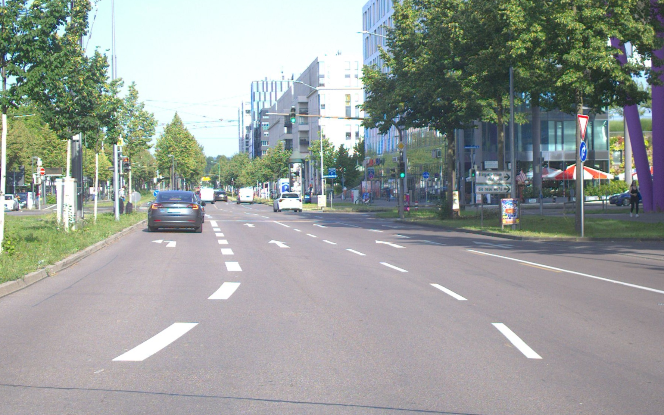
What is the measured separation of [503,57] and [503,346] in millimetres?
29818

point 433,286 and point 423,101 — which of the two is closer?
point 433,286

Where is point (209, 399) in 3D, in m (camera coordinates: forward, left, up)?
(8.46, 0.81, -1.26)

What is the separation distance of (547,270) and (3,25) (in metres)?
10.7

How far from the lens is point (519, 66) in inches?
1596

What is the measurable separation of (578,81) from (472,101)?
19.7m

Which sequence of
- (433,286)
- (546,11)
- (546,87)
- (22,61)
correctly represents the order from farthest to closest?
(546,87), (546,11), (22,61), (433,286)

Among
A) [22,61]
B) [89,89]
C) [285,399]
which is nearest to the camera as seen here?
[285,399]

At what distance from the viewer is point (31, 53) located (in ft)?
79.2

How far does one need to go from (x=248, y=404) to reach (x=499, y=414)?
1.62 meters

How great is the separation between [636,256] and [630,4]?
11.2 metres

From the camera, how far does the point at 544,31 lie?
122 feet

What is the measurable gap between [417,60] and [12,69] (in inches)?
1099

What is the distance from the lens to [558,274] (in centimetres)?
2142

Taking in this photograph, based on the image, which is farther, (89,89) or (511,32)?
(511,32)

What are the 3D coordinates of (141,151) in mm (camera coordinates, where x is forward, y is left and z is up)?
(69067, 10318, 3026)

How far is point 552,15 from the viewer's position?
38.7 meters

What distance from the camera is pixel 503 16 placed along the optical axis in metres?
39.3

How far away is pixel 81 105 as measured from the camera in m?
35.3

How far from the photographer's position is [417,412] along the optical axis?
8.13 m

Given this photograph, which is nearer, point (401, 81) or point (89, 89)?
point (89, 89)

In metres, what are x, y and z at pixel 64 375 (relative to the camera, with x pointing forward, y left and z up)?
(9.49, 1.99, -1.24)

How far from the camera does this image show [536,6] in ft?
123
